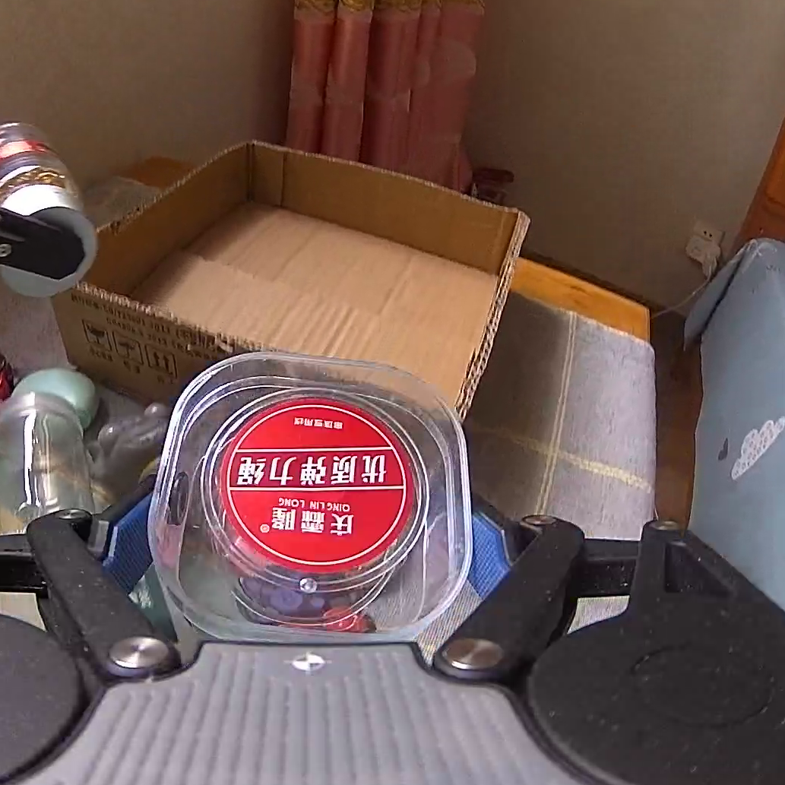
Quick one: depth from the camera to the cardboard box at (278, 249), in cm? 45.9
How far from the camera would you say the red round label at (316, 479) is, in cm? 11.5
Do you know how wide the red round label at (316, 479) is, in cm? 4.1
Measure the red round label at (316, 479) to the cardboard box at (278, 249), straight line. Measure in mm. 364
